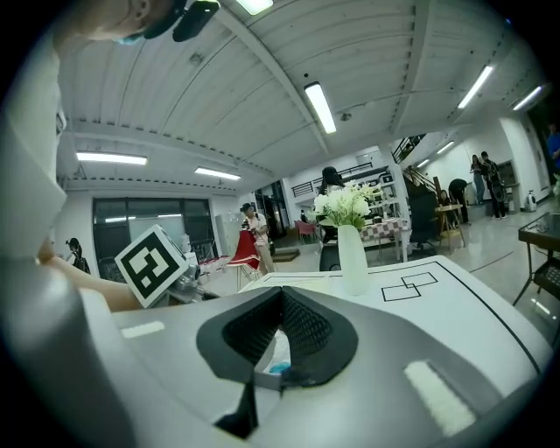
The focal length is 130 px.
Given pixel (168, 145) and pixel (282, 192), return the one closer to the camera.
pixel (168, 145)
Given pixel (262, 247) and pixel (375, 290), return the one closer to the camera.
pixel (375, 290)
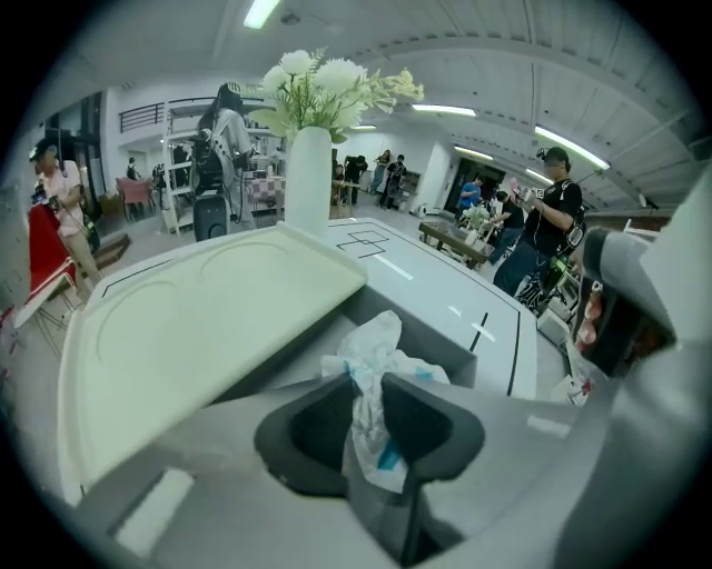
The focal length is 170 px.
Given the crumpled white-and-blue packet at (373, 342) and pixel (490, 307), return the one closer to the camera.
crumpled white-and-blue packet at (373, 342)
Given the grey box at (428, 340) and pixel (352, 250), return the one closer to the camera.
grey box at (428, 340)
